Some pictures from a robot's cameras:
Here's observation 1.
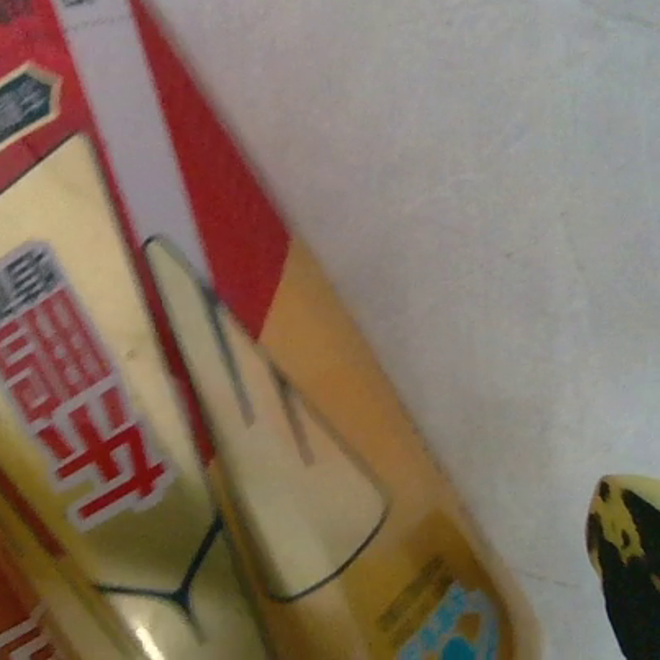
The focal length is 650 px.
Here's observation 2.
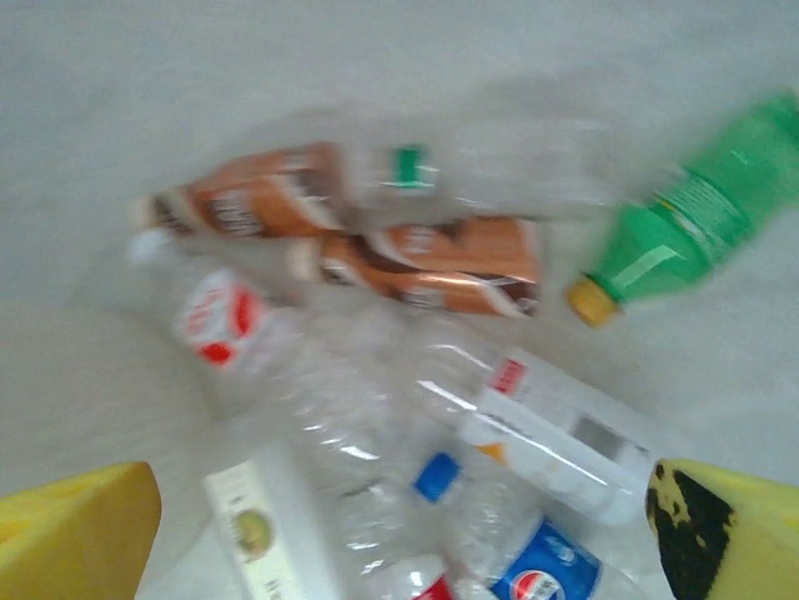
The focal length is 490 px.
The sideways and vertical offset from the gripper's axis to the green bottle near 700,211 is 0.159m right and 0.002m up.
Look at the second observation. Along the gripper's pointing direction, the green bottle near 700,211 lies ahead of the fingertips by 0.183m.
